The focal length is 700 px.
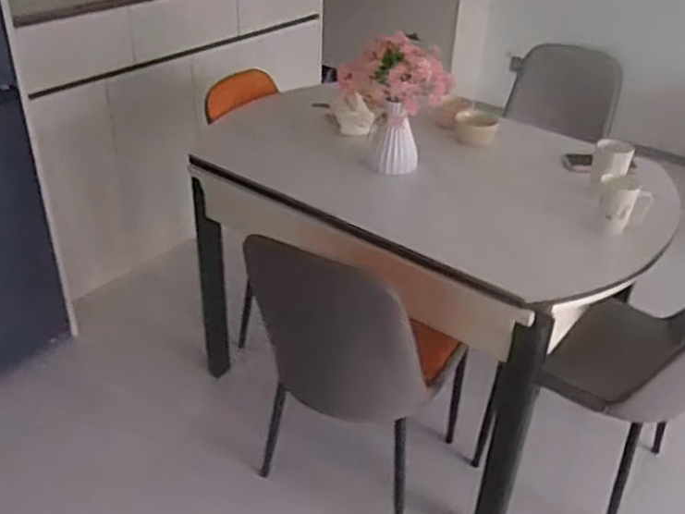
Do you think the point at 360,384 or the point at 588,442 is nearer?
the point at 360,384

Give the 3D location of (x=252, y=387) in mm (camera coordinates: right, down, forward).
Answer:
(-300, 437, 2333)

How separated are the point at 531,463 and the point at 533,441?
7.4cm

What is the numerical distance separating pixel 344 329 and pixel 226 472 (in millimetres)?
1122

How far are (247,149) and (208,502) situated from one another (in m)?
1.202

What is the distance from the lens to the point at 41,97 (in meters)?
1.954

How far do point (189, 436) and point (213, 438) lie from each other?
0.265ft

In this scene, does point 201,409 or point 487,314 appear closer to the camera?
point 487,314

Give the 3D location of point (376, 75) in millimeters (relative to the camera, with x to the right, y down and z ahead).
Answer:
(74, -395, 1516)

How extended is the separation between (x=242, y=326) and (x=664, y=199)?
125.8cm

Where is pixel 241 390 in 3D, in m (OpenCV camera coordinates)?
(-0.335, 0.444, 2.320)

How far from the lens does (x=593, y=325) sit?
5.125ft

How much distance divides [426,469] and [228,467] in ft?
2.484

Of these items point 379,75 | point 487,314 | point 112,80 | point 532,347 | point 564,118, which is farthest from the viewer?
point 564,118

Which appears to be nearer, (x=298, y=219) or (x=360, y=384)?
(x=360, y=384)

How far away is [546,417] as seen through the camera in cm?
232.5

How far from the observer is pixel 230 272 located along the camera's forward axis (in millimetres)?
1955

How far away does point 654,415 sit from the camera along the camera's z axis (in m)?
1.527

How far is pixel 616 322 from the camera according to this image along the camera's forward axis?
5.041 feet

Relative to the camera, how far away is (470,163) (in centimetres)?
181.1

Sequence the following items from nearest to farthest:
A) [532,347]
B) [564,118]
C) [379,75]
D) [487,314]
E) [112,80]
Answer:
[532,347] → [379,75] → [487,314] → [112,80] → [564,118]

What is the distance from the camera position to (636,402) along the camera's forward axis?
1517 mm

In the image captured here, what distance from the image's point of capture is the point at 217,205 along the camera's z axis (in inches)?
71.37
